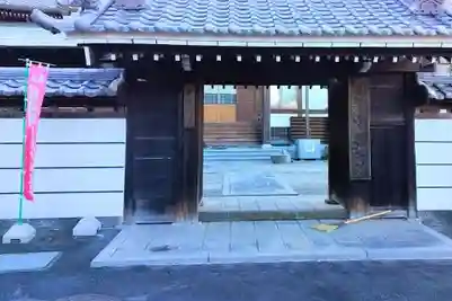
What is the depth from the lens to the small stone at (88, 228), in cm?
616.2
